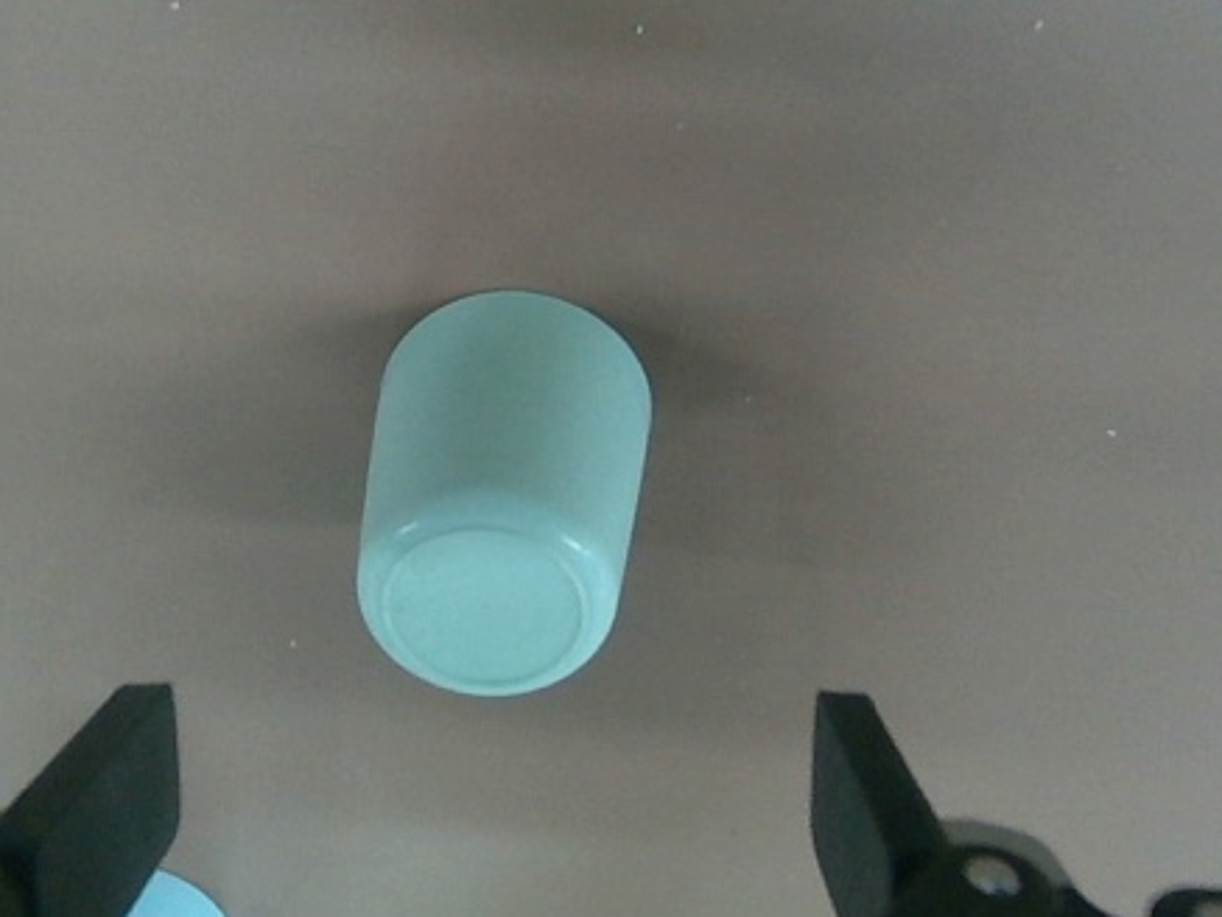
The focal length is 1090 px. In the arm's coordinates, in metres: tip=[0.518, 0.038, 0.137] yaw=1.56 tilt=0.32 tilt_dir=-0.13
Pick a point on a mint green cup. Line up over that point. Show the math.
Mint green cup: pixel (507, 490)
Going straight down, the gripper lands at: (538, 440)
Gap right in the picture ≈ -0.006 m
Gap up in the picture ≈ -0.003 m
Picture right, in the arm's axes = (cos(yaw), sin(yaw)) = (cos(1.56), sin(1.56)) = (0.011, 1.000)
Picture up, in the arm's axes = (-sin(yaw), cos(yaw)) = (-1.000, 0.011)
Move = gap right × picture right + gap up × picture up = -0.006 × (0.011, 1.000) + (-0.003) × (-1.000, 0.011) = (0.003, -0.006) m
Target = tip + move = (0.518, 0.038) + (0.003, -0.006) = (0.521, 0.032) m
Distance to move = √(0.003² + (-0.006)²) = 0.007 m
Lined up before moving (within 0.02 m)? 0.007 < 0.02, so yes
